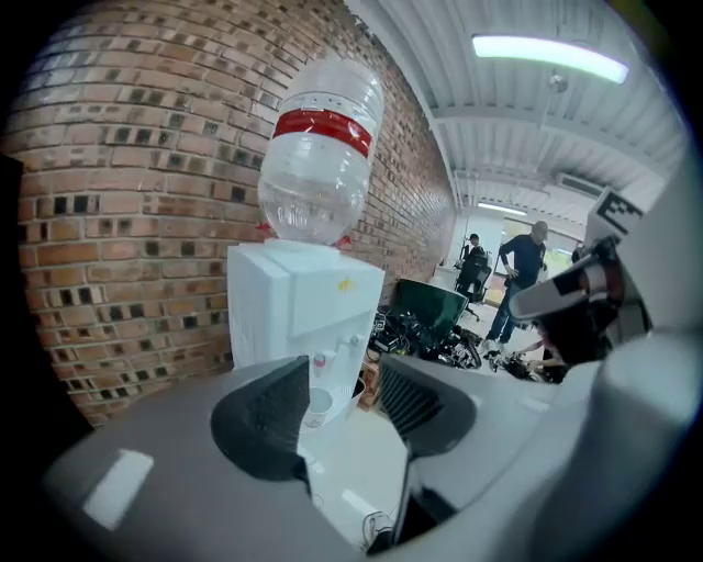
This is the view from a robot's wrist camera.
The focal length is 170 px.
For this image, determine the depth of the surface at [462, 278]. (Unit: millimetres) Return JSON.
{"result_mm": 2611}

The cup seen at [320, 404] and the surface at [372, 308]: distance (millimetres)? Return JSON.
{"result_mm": 274}

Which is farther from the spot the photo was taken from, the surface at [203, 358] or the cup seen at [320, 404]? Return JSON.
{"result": "surface at [203, 358]"}

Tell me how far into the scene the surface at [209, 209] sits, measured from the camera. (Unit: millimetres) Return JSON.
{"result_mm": 375}

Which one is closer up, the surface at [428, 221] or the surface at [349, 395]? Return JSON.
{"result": "surface at [349, 395]"}

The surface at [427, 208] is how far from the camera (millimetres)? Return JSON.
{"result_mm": 1814}

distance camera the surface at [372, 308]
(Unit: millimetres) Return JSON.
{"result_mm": 404}

